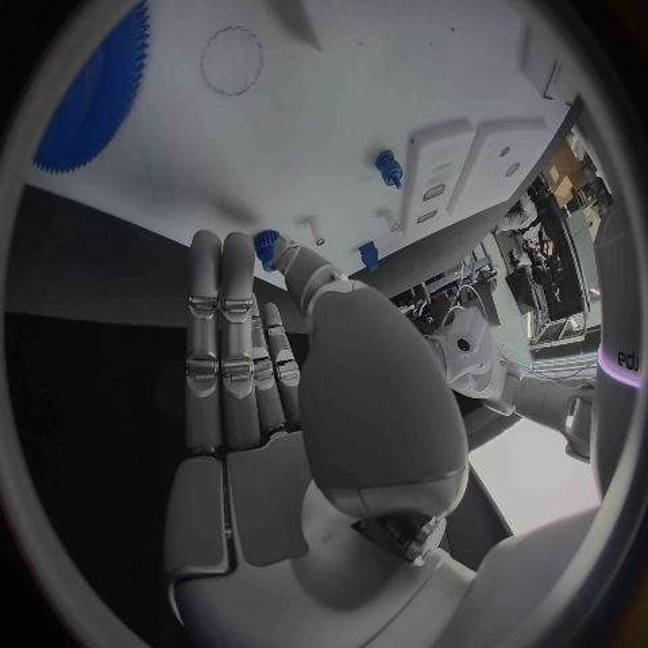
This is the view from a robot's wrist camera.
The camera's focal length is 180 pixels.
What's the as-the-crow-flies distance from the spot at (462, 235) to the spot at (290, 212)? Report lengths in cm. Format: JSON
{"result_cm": 36.3}
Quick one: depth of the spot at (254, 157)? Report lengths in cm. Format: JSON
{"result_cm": 7.3}
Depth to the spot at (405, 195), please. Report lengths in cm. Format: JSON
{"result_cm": 13.5}
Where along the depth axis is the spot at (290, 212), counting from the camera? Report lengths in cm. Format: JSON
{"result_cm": 11.9}
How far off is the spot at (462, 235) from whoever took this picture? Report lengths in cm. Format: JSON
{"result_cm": 28.7}
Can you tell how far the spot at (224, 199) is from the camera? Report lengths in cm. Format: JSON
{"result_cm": 8.7}
